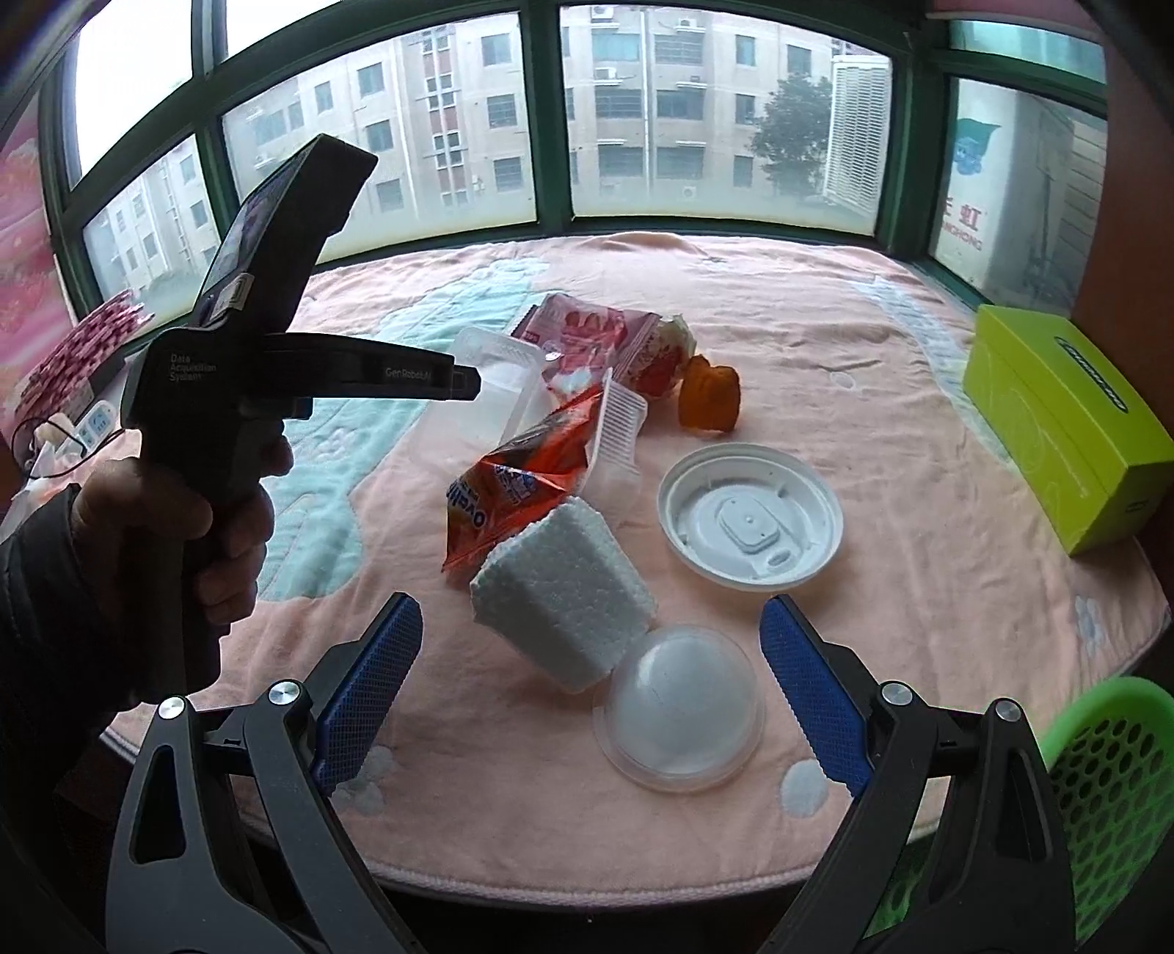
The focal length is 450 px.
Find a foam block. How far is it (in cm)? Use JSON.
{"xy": [566, 588], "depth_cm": 15.2}
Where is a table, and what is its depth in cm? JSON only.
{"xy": [918, 624], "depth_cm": 17.0}
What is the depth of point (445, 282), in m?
0.518
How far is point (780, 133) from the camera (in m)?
0.529
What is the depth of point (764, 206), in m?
0.626
